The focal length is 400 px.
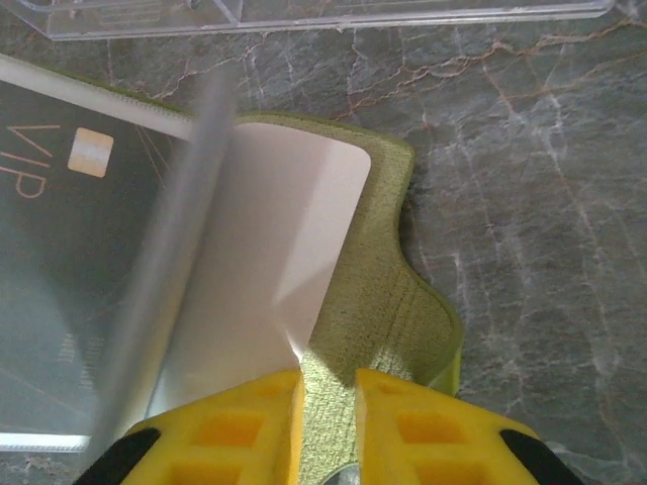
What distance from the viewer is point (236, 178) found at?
102 millimetres

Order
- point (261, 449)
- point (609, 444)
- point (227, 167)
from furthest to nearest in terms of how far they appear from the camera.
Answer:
point (227, 167), point (609, 444), point (261, 449)

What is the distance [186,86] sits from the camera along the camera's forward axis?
13.2 centimetres

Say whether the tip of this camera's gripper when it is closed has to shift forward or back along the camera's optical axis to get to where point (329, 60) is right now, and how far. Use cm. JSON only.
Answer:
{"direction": "forward", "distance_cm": 1.8}

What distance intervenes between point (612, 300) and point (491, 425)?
4.0cm

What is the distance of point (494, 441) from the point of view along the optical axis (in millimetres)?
61

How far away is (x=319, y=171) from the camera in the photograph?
10.0cm

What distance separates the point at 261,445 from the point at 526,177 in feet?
0.25

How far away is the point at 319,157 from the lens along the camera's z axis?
3.96 inches

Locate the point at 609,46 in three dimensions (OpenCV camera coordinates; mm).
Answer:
(60, -41, 84)

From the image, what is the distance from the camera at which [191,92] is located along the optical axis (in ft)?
0.43

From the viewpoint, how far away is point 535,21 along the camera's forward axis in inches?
3.54

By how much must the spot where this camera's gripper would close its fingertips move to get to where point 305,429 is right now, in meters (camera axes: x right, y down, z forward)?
(-0.006, 0.012, 0.003)

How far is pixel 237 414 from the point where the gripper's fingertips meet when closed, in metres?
0.03

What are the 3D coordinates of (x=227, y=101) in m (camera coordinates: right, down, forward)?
(-0.031, -0.043, 0.124)

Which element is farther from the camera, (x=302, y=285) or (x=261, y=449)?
(x=302, y=285)

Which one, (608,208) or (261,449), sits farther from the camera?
(608,208)

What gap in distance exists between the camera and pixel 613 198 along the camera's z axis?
8.2cm

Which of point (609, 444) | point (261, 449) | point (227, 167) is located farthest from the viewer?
point (227, 167)

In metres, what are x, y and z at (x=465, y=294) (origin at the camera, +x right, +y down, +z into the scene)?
(0.032, 0.013, 0.093)

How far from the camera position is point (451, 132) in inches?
3.79

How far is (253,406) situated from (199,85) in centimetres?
10.4

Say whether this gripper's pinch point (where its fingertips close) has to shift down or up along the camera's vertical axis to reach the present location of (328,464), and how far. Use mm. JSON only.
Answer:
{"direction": "down", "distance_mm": 20}

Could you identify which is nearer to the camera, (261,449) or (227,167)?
(261,449)

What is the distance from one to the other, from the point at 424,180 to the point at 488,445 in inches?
2.37

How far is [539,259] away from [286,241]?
59 millimetres

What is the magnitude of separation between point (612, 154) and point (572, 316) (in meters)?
0.04
